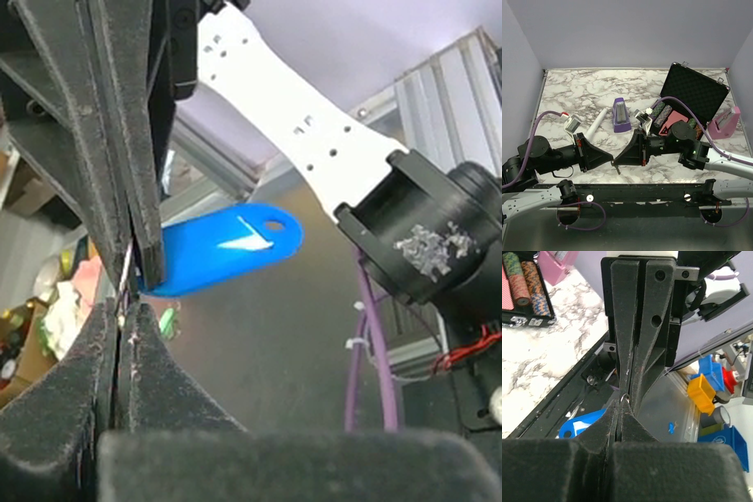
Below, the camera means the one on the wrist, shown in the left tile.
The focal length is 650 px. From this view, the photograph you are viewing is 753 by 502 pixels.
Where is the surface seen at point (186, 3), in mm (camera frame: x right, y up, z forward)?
(-19, 71, 183)

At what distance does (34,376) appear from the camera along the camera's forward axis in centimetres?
200.0

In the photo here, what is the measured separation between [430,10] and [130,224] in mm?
590

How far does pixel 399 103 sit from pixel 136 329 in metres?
0.61

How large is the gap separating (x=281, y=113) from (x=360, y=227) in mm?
99

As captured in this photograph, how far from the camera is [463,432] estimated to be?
0.47 meters

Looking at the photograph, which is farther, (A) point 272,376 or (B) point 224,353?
(B) point 224,353

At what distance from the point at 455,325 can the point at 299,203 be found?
0.26 m

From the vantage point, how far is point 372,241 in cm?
41.1

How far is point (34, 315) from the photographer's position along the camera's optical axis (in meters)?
2.09

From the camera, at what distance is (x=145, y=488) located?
32mm

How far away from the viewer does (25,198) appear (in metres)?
2.73

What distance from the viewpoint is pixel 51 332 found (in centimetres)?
198.6

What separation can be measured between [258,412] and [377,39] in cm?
38.9

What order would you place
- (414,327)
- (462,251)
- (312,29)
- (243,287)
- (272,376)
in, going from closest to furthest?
1. (462,251)
2. (414,327)
3. (272,376)
4. (312,29)
5. (243,287)

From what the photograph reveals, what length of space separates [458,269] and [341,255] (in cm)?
22.4

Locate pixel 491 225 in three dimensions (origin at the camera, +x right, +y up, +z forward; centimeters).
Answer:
(14.0, 1.5, 40.3)

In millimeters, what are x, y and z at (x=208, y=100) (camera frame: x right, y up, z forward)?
(-48, 169, 723)

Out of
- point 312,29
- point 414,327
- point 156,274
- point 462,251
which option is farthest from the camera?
point 312,29

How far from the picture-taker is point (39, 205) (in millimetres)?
2783

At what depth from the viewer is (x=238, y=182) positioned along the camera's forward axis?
30.97 inches

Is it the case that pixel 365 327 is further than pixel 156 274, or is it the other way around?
pixel 365 327

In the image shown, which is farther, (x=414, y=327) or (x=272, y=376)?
(x=272, y=376)
